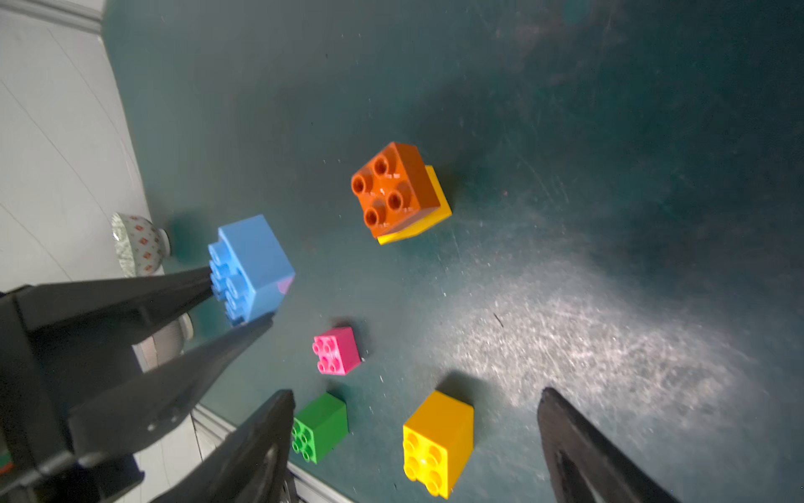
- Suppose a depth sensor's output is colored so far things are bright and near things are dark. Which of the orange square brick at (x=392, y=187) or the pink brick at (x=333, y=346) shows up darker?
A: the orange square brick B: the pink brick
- A: the orange square brick
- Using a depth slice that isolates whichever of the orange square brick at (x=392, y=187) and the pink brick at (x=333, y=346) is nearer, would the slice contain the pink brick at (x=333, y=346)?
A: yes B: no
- B: no
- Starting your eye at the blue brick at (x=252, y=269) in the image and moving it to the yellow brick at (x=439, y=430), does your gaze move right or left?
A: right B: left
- A: right
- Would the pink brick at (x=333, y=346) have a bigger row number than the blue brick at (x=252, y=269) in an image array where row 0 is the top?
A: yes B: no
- A: yes
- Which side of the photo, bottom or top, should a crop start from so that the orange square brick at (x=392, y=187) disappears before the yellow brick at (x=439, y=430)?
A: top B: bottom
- A: top
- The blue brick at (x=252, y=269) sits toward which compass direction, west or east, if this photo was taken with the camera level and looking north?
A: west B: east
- A: west
